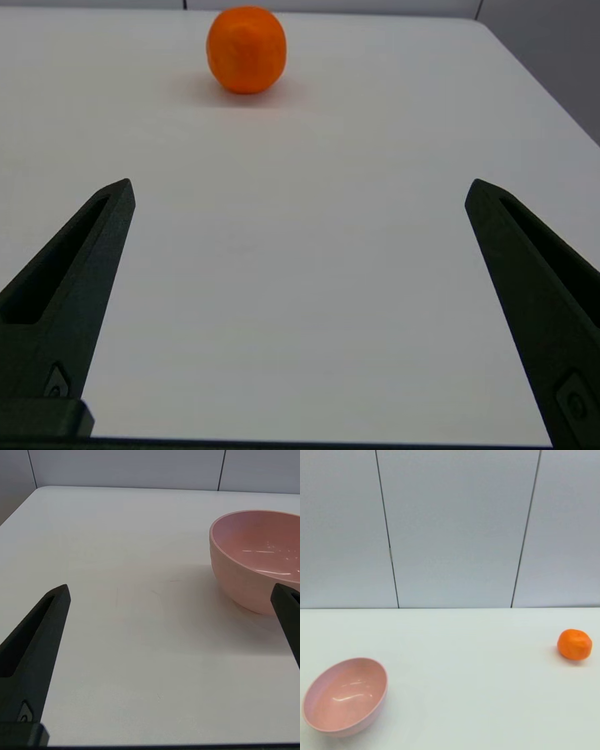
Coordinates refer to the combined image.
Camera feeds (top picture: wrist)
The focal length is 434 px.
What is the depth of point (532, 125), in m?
0.394
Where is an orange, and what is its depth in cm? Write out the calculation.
Location: (246, 50)
Endpoints: (246, 6), (246, 94)
Span in pixels = 94 - 6 = 88 px
Real span: about 7.4 cm
Distance = focal length * real span / span in pixels = 434 * 7.4 / 88 = 36.5 cm
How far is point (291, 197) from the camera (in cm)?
30.7
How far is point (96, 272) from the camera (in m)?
0.100
